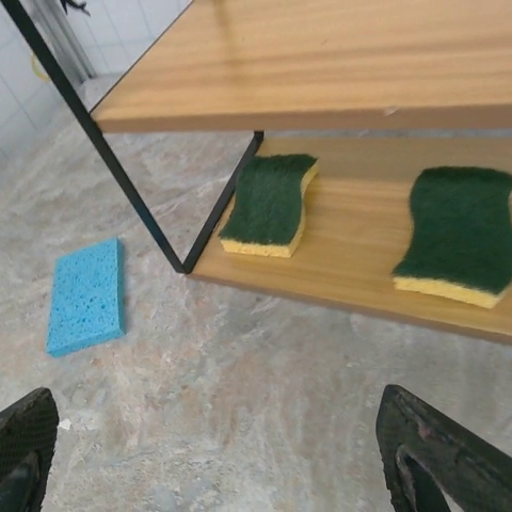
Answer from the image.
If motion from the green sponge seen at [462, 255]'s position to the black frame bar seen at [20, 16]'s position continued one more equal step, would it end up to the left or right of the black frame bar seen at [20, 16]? left
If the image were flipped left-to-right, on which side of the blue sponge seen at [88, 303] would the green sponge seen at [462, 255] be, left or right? left
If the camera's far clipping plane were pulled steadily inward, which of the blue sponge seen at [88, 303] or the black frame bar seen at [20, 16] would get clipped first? the blue sponge
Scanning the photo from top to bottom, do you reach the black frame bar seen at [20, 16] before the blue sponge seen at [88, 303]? yes
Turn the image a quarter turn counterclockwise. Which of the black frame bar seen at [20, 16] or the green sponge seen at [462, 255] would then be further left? the black frame bar
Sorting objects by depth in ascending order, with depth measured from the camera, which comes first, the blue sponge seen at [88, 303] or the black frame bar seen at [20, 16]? the black frame bar
